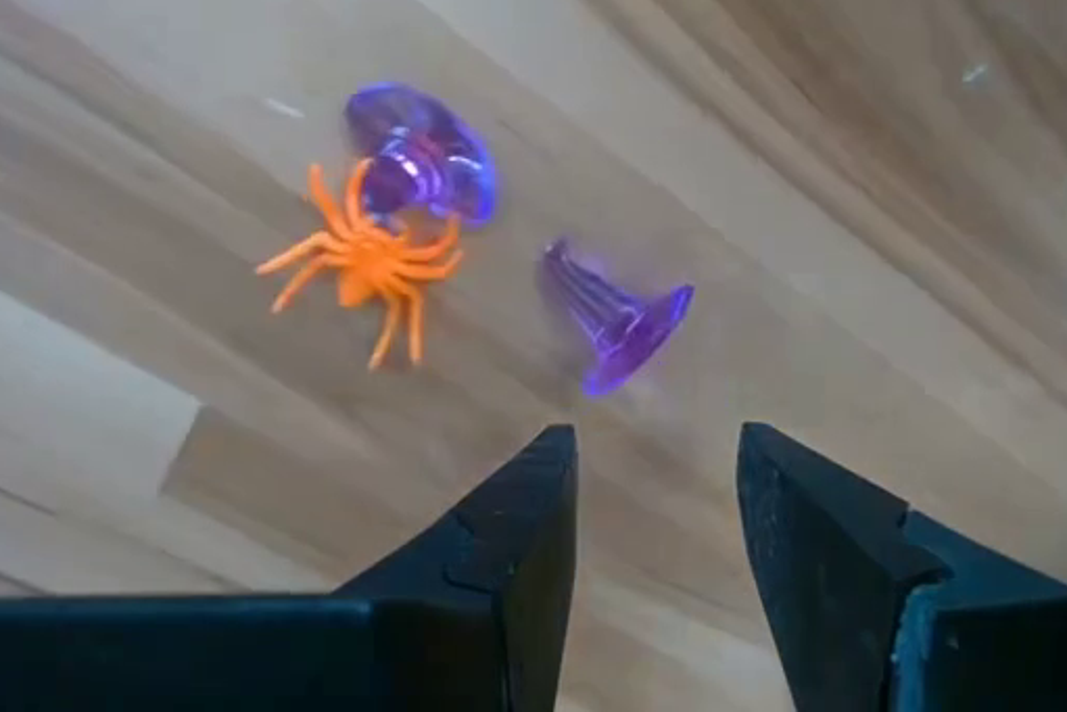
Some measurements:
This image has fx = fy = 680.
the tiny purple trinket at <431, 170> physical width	0.020 m
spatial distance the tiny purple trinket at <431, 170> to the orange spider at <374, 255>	0.018 m
